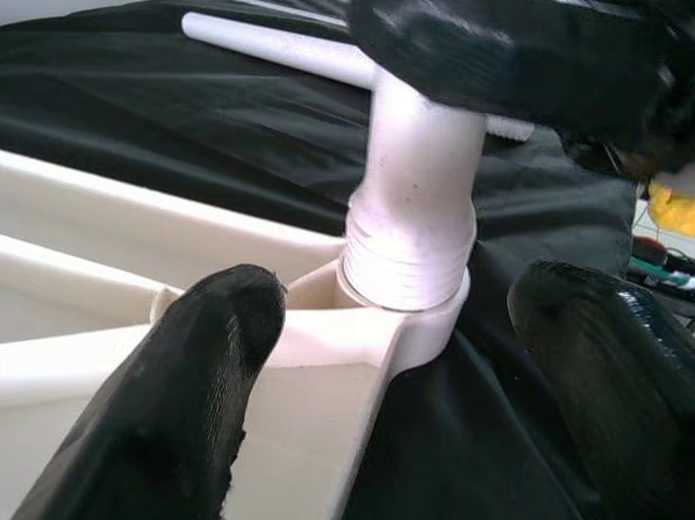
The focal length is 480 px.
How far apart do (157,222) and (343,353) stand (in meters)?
0.125

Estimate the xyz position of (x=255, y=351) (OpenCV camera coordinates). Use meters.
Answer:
(-0.017, 0.017, 0.088)

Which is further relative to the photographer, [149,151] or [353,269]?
[149,151]

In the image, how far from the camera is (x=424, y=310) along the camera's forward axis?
7.63 inches

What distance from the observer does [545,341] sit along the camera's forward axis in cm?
8.6

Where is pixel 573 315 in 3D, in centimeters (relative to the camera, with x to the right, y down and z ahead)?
(3.7, 0.9, 7.6)

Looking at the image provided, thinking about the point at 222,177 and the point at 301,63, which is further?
the point at 301,63

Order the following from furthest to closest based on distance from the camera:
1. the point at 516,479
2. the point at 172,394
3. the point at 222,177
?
the point at 222,177 → the point at 516,479 → the point at 172,394

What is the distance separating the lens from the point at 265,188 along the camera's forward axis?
329 millimetres

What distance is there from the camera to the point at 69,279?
20.8 cm

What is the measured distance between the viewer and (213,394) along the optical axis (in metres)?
0.066

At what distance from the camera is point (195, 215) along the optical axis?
9.52 inches

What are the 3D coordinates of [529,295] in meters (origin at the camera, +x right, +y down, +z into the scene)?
(0.036, 0.007, 0.093)

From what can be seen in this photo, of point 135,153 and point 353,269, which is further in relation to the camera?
point 135,153

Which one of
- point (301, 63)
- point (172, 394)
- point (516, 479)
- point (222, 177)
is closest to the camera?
point (172, 394)

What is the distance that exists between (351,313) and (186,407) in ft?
0.420

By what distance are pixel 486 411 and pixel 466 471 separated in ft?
0.099

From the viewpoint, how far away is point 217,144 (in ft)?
1.240

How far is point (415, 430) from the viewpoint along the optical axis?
19.0 cm

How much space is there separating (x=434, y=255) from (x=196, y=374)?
0.425 ft

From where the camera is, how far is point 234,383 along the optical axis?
0.076m

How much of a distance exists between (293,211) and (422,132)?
0.555 ft

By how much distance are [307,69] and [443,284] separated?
1.174ft
